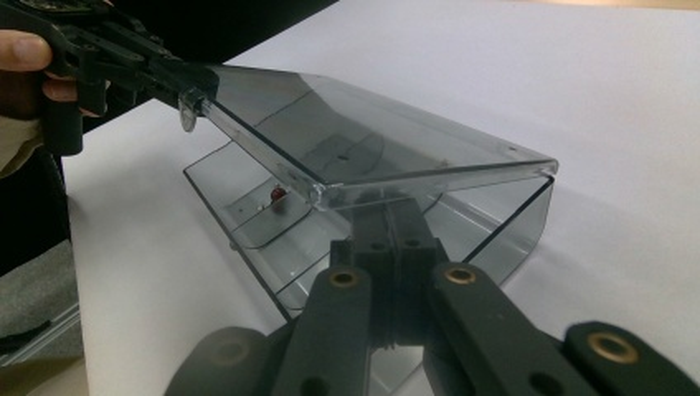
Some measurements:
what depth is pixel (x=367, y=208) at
About 3.8 inches.
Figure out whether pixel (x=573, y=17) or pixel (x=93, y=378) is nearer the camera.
Pixel (x=93, y=378).
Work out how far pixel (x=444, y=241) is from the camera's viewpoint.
About 7.7 inches.
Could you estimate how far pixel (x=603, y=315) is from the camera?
About 5.9 inches.
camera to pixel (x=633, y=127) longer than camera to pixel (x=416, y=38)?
No.
